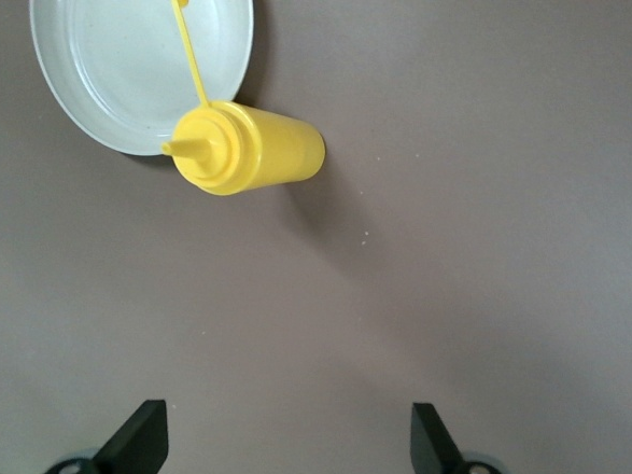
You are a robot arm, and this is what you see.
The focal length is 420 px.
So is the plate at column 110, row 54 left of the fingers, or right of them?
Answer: Left.
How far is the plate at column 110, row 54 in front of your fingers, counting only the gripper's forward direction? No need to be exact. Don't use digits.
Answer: Twenty-two centimetres.
